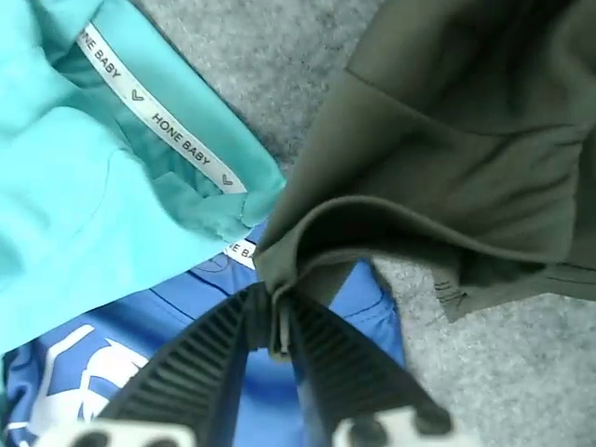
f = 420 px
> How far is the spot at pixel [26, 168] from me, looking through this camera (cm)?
Depth: 15.6 centimeters.
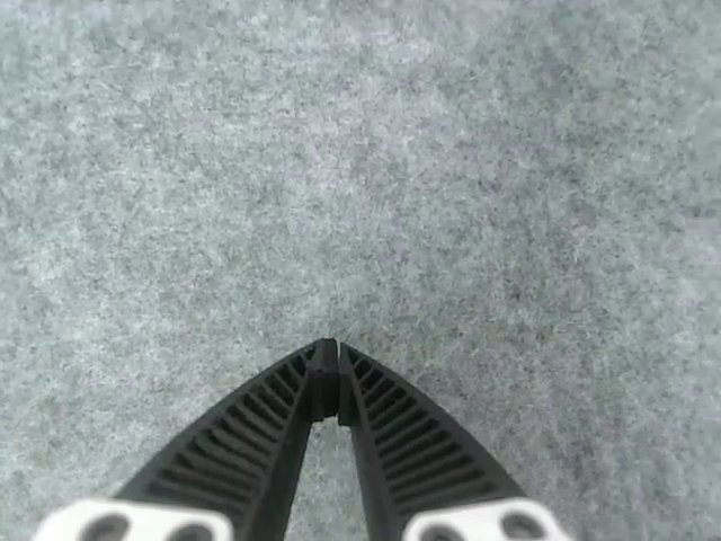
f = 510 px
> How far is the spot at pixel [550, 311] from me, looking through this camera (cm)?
Depth: 14.0 centimeters.
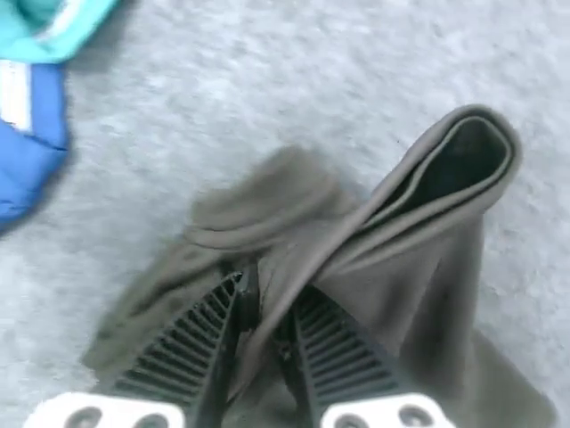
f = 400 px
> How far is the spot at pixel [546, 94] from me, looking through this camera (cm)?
Depth: 19.7 centimeters.
